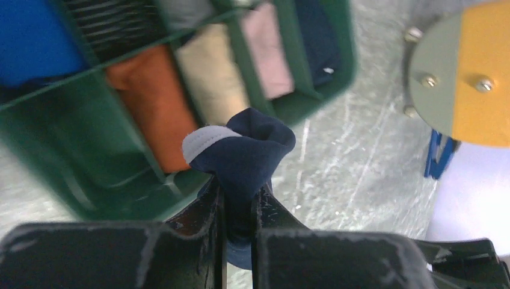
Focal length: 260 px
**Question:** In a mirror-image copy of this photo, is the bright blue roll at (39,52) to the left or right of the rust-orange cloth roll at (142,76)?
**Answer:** Right.

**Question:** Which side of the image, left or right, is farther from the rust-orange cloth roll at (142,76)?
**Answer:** Right.

